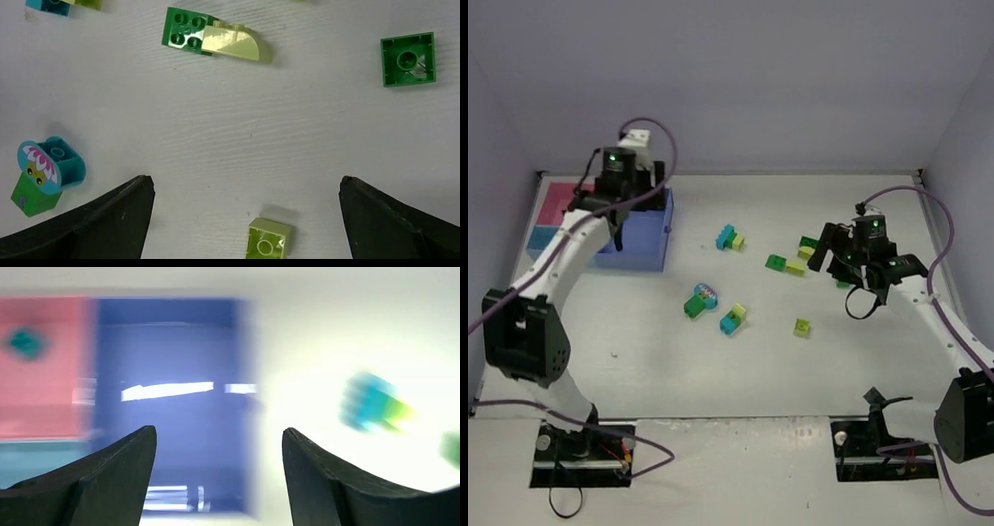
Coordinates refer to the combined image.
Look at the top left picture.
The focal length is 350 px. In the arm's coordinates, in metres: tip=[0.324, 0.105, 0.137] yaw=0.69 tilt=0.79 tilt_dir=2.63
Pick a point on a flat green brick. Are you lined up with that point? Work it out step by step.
Flat green brick: pixel (408, 60)
Going straight down, the gripper lands at: (308, 139)
Gap right in the image: about 0.068 m
Gap up in the image: about 0.058 m
Image right, in the arm's axes = (cos(yaw), sin(yaw)) = (cos(0.69), sin(0.69)) = (0.771, 0.637)
Image up, in the arm's axes = (-sin(yaw), cos(yaw)) = (-0.637, 0.771)
Move = gap right * image right + gap up * image up = 0.068 * (0.771, 0.637) + 0.058 * (-0.637, 0.771) = (0.015, 0.088) m
New position = tip + move = (0.324, 0.105) + (0.015, 0.088) = (0.339, 0.193) m
Length of the move = sqrt(0.015^2 + 0.088^2) = 0.089 m
Lined up (within 0.02 m)? 0.089 >= 0.02, so no
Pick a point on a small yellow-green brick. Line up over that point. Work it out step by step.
Small yellow-green brick: pixel (270, 244)
Going straight down, the gripper lands at: (308, 139)
Gap right in the image: about -0.025 m
Gap up in the image: about -0.082 m
Image right, in the arm's axes = (cos(yaw), sin(yaw)) = (cos(0.69), sin(0.69)) = (0.771, 0.637)
Image up, in the arm's axes = (-sin(yaw), cos(yaw)) = (-0.637, 0.771)
Move = gap right * image right + gap up * image up = -0.025 * (0.771, 0.637) + (-0.082) * (-0.637, 0.771) = (0.033, -0.079) m
New position = tip + move = (0.324, 0.105) + (0.033, -0.079) = (0.357, 0.026) m
Length of the move = sqrt(0.033^2 + (-0.079)^2) = 0.086 m
Lined up before the move (within 0.02 m)? 0.086 >= 0.02, so no
